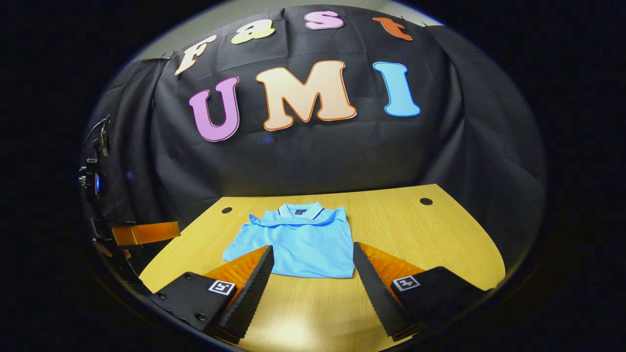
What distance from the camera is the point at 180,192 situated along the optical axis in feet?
1.97

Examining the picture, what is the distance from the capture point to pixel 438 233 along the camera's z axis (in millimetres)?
313

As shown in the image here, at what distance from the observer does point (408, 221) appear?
400 millimetres

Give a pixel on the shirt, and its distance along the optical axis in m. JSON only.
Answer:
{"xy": [298, 239], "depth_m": 0.401}

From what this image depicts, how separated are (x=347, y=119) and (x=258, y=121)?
344 mm

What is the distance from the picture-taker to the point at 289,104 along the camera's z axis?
51.7 cm

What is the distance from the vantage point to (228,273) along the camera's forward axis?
8.3 cm

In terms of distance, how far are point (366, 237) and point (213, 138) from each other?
71.0 centimetres

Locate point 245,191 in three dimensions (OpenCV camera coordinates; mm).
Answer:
(-318, 59, 687)

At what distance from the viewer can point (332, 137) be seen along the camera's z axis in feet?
1.85

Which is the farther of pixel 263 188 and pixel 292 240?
pixel 263 188

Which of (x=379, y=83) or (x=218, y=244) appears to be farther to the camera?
(x=379, y=83)

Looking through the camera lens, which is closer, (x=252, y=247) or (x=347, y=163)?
(x=252, y=247)

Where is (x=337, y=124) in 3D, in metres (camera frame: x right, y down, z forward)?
(0.091, -0.236, 0.543)

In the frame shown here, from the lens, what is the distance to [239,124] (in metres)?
0.55

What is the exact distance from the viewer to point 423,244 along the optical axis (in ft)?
0.98

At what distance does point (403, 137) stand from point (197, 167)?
3.047ft

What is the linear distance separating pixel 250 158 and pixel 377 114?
1.808 feet
